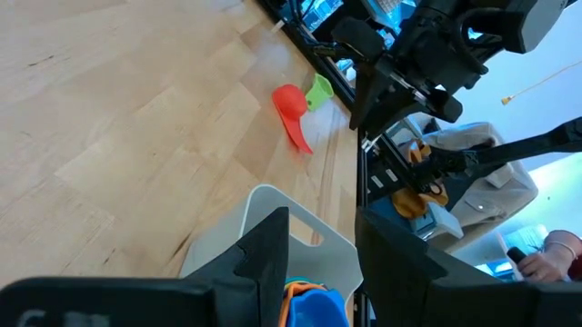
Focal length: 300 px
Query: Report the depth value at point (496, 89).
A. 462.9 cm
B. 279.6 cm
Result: B
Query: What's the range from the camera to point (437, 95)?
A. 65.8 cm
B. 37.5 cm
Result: B
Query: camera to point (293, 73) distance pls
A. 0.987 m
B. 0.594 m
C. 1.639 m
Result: B
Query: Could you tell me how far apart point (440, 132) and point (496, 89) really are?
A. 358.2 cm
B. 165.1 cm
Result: B
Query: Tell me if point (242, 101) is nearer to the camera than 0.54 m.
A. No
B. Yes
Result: B
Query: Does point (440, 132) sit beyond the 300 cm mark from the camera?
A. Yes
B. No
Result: B
